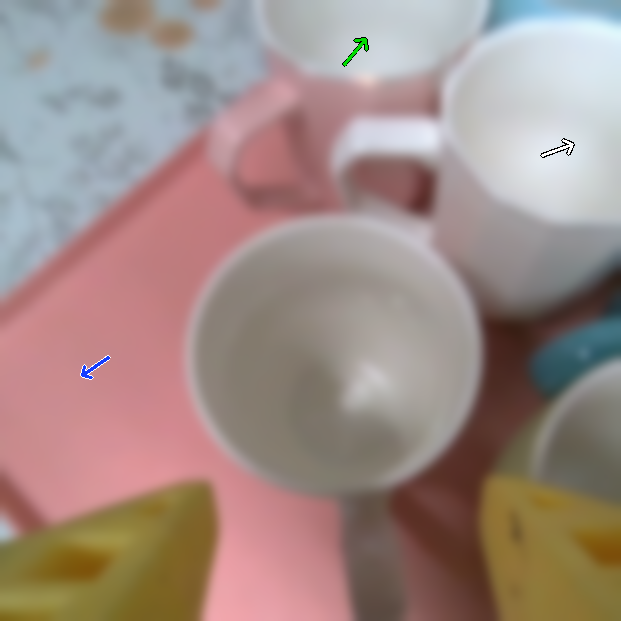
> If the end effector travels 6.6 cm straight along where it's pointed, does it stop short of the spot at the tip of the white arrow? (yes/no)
yes
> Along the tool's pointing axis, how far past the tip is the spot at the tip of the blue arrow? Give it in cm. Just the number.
13.6
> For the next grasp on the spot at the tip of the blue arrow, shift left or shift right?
left
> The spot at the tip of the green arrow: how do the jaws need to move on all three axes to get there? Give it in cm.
1.0 right / 8.6 up / 17.4 forward
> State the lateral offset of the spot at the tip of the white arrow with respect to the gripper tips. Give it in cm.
8.8 right
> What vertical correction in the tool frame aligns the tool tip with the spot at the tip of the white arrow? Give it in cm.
4.8 up
